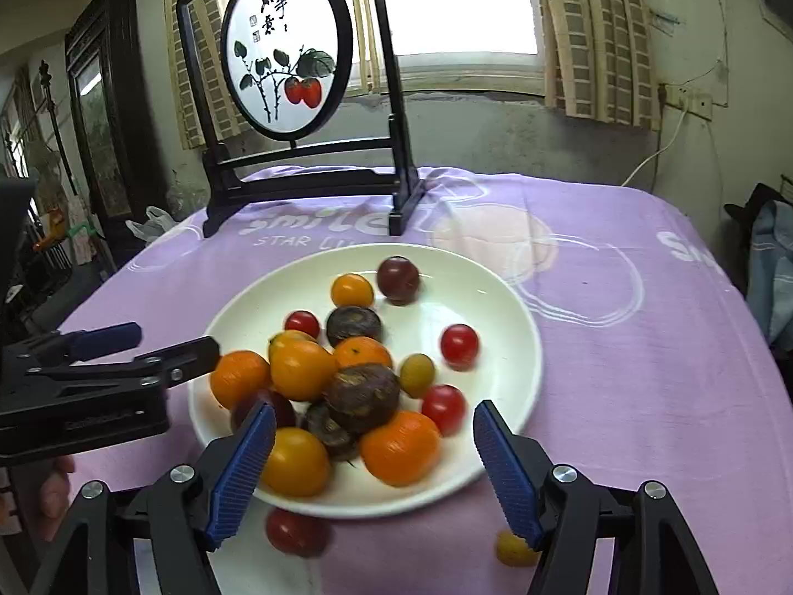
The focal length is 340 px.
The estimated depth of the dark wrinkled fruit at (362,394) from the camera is 17.1cm.
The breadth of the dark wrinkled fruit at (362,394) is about 3.9cm.
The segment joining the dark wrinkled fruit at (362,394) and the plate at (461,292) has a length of 15.3cm.
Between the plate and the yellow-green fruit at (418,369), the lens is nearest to the yellow-green fruit.
